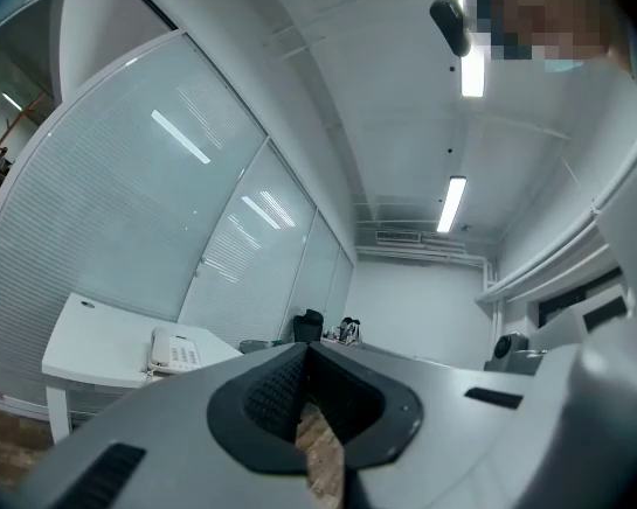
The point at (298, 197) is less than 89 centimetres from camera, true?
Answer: No.
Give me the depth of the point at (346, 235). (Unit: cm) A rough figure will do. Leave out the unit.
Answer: 316
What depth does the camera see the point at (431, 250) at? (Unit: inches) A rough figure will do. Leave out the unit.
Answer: 121
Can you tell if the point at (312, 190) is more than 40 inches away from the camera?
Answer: Yes.
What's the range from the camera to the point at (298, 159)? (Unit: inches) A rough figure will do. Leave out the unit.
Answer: 68
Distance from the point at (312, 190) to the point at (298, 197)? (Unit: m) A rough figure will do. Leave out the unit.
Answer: 0.28
